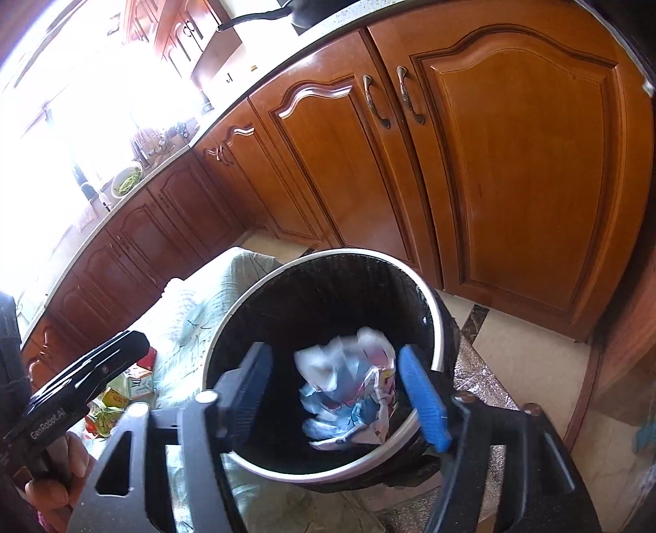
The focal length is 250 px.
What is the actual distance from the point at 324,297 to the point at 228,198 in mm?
1415

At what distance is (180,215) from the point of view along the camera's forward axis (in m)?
1.308

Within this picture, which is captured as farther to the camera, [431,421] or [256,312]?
[256,312]

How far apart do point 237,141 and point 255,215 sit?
1.723ft

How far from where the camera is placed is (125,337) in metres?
0.114

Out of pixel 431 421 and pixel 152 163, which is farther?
pixel 152 163

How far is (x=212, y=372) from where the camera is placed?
0.648 feet

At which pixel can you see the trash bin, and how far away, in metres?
(438,324), 0.146 metres

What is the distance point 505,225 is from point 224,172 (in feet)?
4.110

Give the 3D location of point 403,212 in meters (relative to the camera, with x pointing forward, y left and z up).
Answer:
(0.576, -0.167, 0.164)

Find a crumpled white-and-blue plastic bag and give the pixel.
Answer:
(349, 394)

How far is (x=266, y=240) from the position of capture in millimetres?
1439

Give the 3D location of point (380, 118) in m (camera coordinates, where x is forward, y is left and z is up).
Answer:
(0.394, -0.088, 0.303)

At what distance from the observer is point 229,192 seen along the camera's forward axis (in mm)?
1311

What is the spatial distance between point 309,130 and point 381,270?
51.0cm

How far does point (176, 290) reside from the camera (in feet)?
1.005

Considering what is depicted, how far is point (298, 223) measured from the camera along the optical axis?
1027 mm

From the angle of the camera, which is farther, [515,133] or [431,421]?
[515,133]

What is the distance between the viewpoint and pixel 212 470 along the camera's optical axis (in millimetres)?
44
